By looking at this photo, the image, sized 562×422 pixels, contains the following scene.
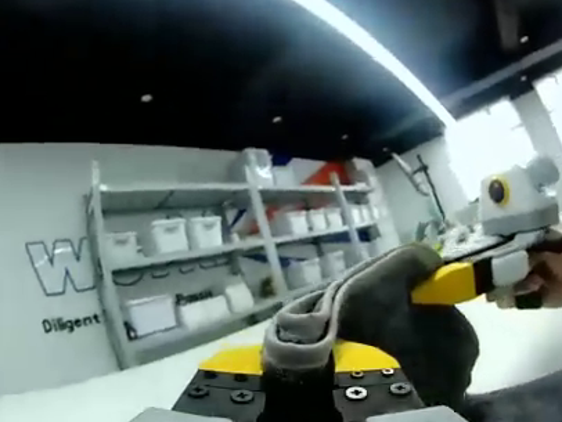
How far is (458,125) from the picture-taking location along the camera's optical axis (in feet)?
16.187

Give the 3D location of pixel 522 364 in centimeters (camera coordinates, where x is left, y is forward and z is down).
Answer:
(-24.7, 19.3, 15.9)

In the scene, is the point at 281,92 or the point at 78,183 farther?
the point at 281,92

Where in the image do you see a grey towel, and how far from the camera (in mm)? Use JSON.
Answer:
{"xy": [392, 318], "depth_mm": 172}

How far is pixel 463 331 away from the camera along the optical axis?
0.583 feet

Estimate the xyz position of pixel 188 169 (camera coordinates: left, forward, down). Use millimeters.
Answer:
(1040, 3187, -467)

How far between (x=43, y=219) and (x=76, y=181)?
491 mm

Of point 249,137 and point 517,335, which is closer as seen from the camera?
point 517,335

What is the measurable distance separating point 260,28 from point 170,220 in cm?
174.5

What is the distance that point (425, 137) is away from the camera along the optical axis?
5.551m

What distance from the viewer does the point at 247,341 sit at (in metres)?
0.833

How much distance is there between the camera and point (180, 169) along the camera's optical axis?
3.103 meters

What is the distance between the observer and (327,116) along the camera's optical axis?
3.909 metres

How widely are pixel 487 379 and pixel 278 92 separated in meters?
3.249

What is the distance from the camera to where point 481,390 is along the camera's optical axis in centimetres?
19.3

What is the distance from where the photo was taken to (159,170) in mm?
2909

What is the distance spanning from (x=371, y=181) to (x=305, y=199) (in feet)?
5.888

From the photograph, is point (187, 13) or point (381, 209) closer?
point (187, 13)
